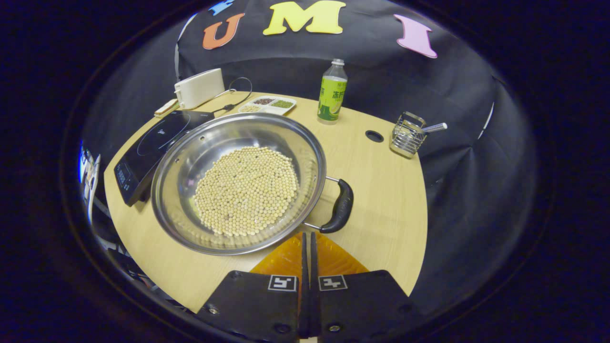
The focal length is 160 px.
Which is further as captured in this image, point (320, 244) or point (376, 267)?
point (376, 267)

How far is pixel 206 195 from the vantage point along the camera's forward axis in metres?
0.206

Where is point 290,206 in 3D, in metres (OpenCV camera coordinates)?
(-0.015, 0.030, 0.201)

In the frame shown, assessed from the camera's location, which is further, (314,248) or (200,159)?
(200,159)

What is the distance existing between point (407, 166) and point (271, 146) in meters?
0.304

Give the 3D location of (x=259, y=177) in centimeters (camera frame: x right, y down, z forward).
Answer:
(-6.4, -1.5, 23.0)

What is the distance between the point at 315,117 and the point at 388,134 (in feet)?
0.718

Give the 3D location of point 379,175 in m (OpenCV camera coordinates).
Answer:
(0.152, -0.025, 0.284)

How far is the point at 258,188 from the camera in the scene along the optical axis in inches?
8.65

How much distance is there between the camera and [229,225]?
183 mm

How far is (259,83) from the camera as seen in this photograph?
61.3 centimetres

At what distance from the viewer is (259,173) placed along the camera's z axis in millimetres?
234

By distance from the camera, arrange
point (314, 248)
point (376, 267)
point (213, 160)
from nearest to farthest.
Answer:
point (314, 248) < point (376, 267) < point (213, 160)

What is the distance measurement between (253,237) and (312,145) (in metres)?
0.149

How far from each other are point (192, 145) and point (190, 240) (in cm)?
18.4

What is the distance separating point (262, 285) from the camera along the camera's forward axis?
63 mm

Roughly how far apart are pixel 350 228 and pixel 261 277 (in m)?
0.171

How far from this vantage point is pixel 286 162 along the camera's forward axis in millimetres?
240

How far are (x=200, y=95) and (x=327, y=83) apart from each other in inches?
21.58

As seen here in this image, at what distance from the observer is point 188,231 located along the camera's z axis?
0.147m

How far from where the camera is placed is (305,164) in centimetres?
21.1

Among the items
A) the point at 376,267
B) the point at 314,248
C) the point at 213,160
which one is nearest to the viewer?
the point at 314,248
